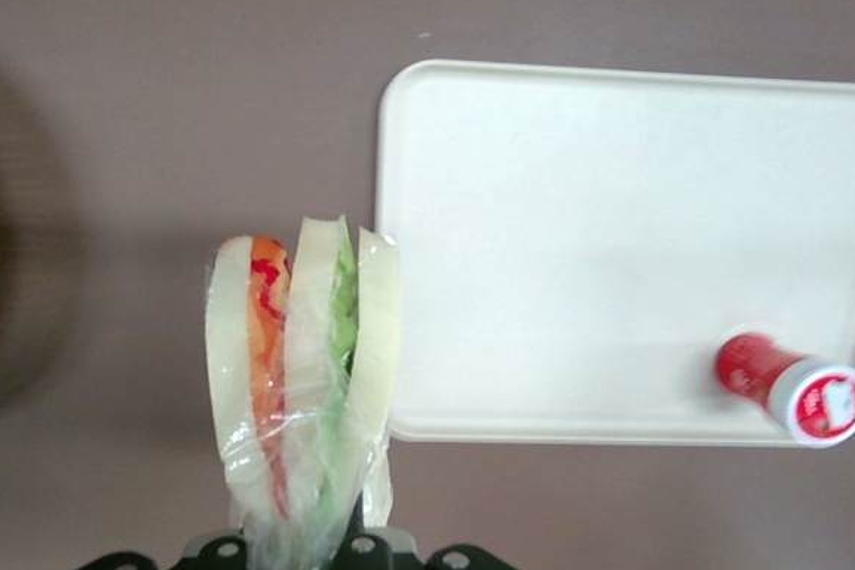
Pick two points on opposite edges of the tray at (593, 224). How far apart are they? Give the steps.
Real span ≈ 27.1 cm
Edges: (616, 441), (622, 71)
Apparent span = √((622 - 616)² + (441 - 71)²) = 370 px
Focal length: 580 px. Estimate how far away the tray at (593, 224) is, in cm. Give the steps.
Distance from the camera = focal length × real span / apparent span = 580 × 27.1 / 370 = 42.5 cm
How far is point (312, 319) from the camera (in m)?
0.146
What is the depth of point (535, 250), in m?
0.410
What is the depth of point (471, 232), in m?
0.405
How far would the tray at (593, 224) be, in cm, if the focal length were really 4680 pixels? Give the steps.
Distance from the camera = focal length × real span / apparent span = 4680 × 27.1 / 370 = 342.8 cm
